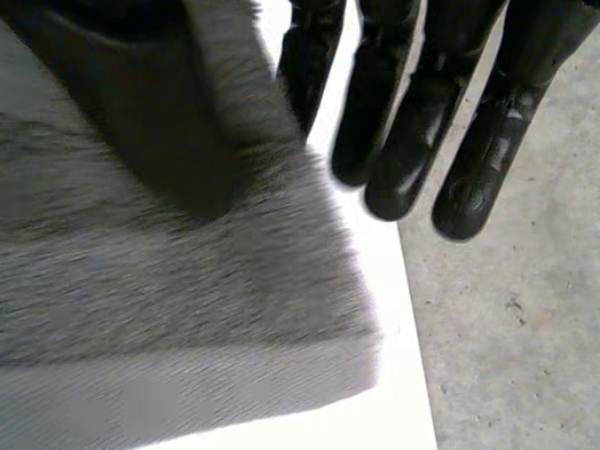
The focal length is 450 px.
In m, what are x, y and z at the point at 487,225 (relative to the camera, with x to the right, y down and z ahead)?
(0.195, 0.000, 0.462)

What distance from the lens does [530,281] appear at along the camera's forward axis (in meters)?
0.44

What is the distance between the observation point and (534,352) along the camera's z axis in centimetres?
44.0

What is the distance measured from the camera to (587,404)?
41.8 centimetres

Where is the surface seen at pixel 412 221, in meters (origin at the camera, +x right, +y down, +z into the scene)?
(0.126, -0.004, 0.498)

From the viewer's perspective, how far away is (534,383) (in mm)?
440

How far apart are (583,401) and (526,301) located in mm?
107

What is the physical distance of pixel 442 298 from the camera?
48.3cm

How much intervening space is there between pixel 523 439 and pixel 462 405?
66 mm

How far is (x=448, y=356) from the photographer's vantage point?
0.48 m

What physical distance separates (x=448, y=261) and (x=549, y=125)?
6.67 inches

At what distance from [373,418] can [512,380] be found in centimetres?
19.4

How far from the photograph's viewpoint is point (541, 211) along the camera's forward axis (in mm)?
438

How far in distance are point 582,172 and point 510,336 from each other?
177mm

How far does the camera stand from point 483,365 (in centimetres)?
46.2

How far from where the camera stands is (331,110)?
394mm

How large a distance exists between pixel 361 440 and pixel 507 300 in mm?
230

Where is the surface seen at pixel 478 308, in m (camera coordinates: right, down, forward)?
(0.188, 0.088, 0.466)
